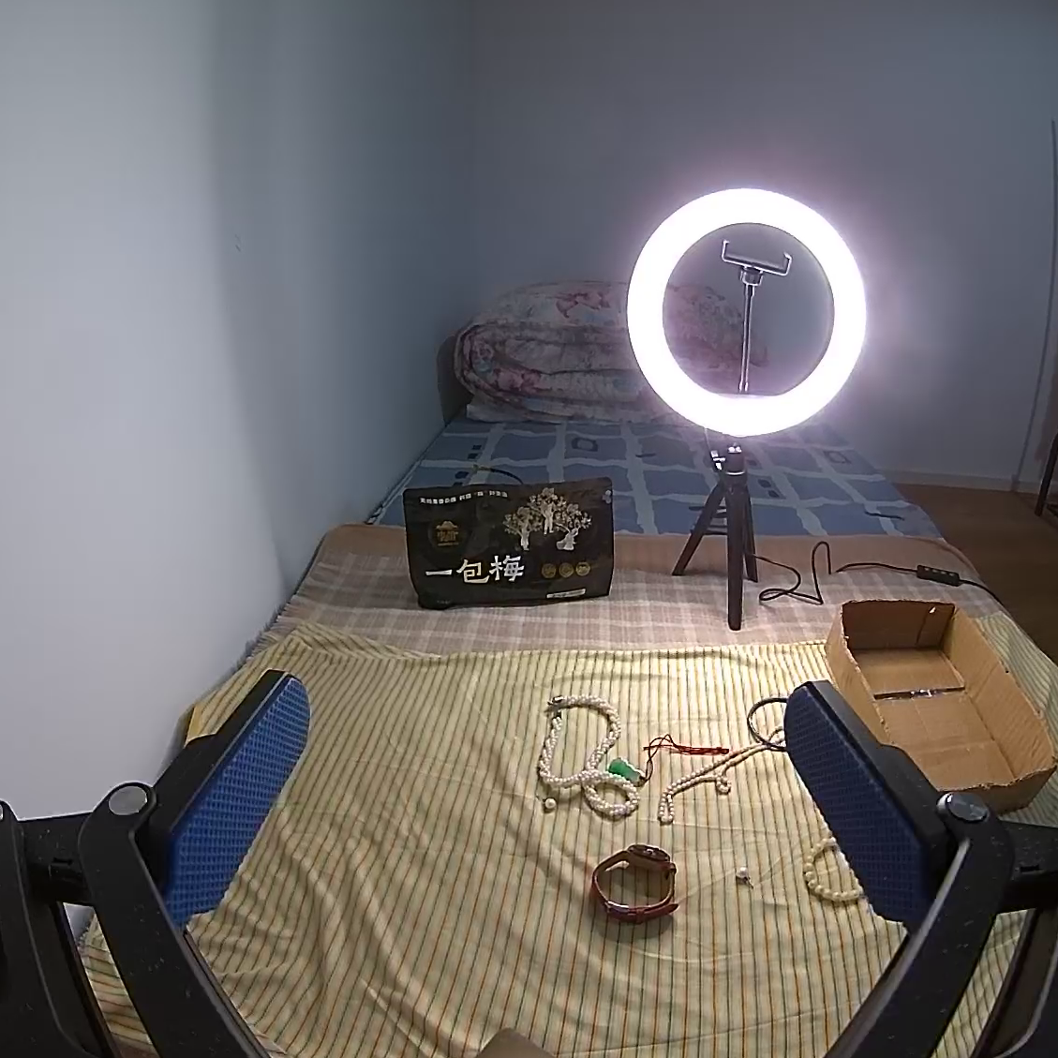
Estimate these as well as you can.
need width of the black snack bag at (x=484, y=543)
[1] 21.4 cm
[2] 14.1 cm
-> 2
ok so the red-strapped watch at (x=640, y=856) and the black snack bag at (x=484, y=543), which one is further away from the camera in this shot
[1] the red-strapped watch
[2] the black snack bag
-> 2
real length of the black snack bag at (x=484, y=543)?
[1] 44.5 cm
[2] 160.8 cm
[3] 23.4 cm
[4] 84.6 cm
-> 3
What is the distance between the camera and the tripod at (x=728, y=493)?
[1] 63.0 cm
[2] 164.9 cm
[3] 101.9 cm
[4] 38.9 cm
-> 1
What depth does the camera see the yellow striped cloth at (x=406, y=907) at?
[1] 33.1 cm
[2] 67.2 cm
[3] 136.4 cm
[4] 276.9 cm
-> 1
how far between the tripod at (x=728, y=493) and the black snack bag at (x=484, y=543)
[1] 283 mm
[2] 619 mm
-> 1
